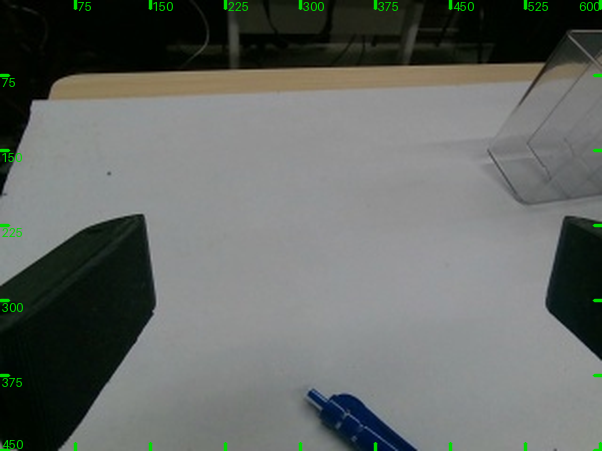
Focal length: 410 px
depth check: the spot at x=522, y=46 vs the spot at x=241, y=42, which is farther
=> Looks like the spot at x=241, y=42.
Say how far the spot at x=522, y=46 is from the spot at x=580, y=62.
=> Estimated: 47.1 in.
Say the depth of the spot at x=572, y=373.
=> It's about 7.7 in away.
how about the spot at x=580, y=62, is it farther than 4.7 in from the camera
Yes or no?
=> Yes
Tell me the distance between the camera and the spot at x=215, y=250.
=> The spot at x=215, y=250 sits about 9.4 in away.
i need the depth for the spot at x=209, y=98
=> It's roughly 14.6 in from the lens.
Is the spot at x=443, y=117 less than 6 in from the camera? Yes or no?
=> No
